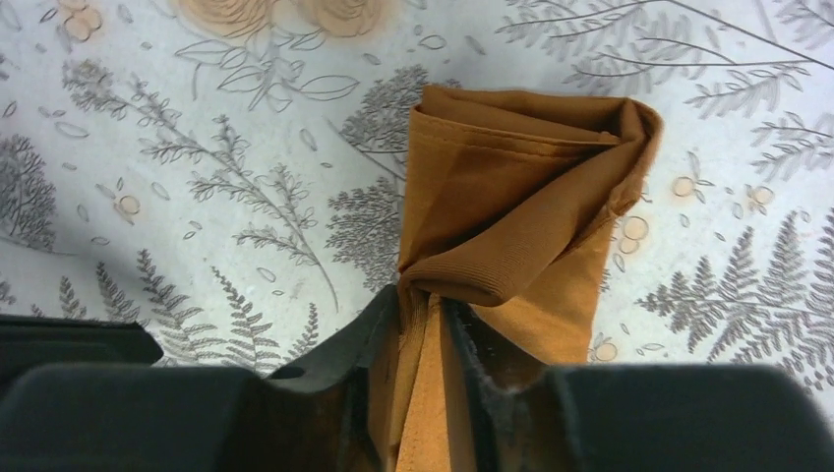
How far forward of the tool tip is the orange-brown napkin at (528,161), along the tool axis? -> About 4 cm, forward only.
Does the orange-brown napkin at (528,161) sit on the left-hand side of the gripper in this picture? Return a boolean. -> False
